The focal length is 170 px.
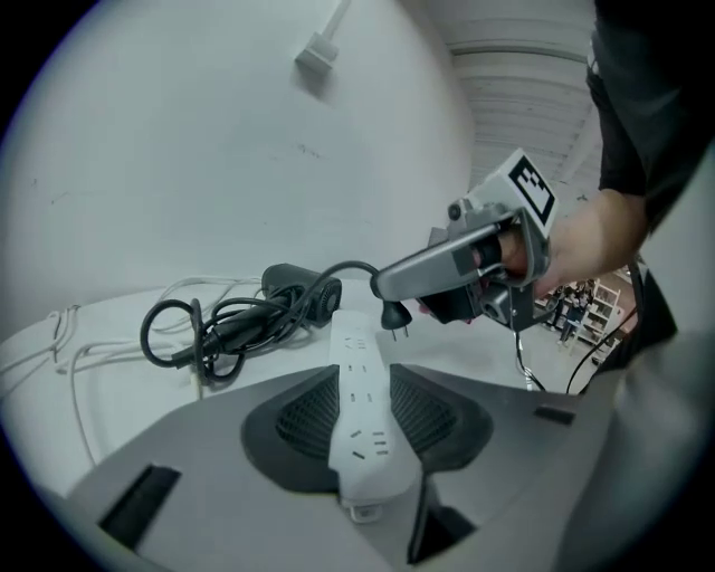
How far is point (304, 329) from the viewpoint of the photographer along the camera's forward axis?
8.70 inches

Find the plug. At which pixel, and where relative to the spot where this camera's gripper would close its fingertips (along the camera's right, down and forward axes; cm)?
[393,317], offset (2.1, -2.5, 3.0)

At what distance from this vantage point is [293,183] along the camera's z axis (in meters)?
0.341

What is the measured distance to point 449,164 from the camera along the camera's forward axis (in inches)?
39.70

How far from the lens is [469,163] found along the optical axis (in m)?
1.461

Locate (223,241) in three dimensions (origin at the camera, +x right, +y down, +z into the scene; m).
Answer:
(-0.270, -0.086, 0.277)

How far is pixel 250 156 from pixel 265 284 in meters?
0.261

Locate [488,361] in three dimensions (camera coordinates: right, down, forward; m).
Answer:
(0.210, 0.125, 0.221)

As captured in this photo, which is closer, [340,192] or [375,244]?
[340,192]

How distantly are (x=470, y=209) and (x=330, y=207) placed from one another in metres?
0.383

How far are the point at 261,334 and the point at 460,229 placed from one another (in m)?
0.241

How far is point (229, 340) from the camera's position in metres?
0.128

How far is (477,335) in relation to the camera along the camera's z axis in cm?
29.7

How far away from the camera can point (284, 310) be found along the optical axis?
0.580 feet

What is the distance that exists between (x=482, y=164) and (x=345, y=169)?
2.696 m

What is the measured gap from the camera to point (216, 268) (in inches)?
11.06

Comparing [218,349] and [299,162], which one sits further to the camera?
[299,162]

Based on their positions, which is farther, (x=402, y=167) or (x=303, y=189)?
(x=402, y=167)
